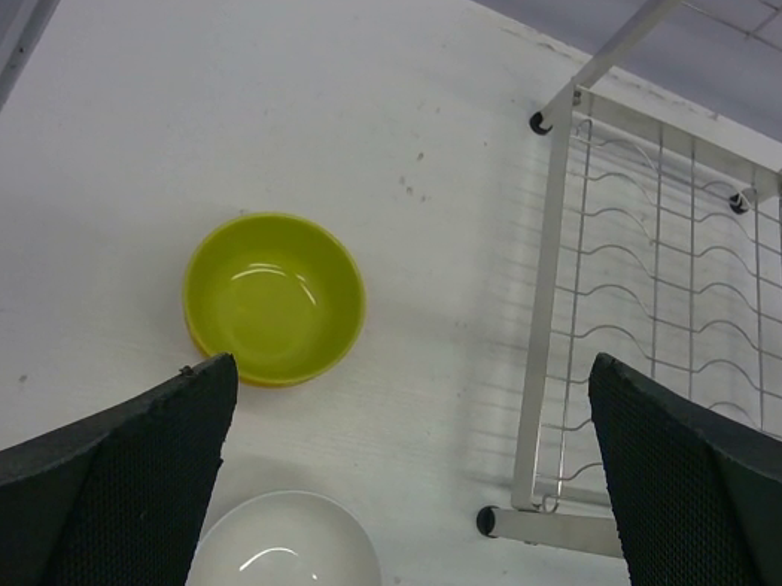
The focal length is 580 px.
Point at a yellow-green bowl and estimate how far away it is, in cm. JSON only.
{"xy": [274, 297], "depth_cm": 40.9}
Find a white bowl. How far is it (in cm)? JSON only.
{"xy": [285, 574], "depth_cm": 38.9}
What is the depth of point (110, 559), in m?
0.092
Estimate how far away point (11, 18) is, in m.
0.451
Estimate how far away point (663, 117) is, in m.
0.663
